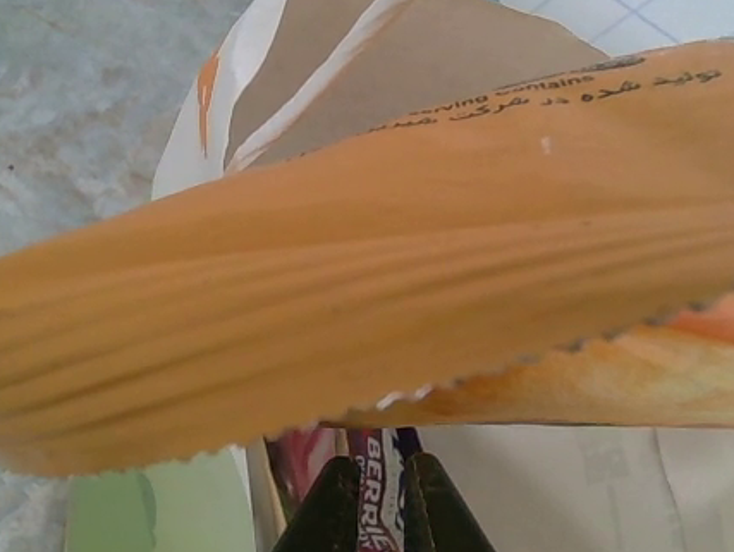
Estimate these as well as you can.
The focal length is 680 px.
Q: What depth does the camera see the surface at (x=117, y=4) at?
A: 400 millimetres.
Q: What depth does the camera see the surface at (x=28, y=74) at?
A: 356 millimetres.
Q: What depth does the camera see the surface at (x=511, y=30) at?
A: 155 millimetres.
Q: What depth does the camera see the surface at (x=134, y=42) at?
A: 398 millimetres.
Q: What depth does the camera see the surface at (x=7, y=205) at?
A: 330 millimetres.
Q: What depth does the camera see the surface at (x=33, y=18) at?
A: 368 millimetres.
